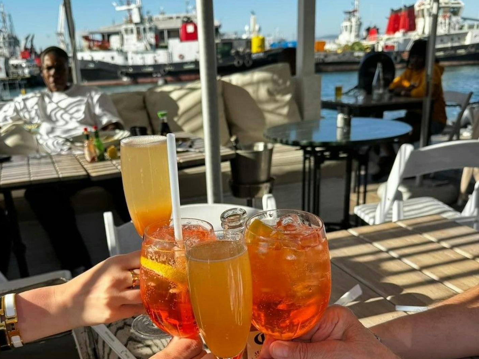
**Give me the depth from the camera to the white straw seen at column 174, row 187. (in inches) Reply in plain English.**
The white straw seen at column 174, row 187 appears at a camera distance of 20.9in.

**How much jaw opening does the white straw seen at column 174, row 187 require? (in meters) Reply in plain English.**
The breadth of the white straw seen at column 174, row 187 is about 0.006m.

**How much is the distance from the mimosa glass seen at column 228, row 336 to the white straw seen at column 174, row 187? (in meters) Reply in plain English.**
The Euclidean distance from the mimosa glass seen at column 228, row 336 to the white straw seen at column 174, row 187 measures 0.136m.

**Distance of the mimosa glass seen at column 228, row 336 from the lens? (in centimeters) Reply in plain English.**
From the viewpoint of this photo, the mimosa glass seen at column 228, row 336 is 49.8cm away.

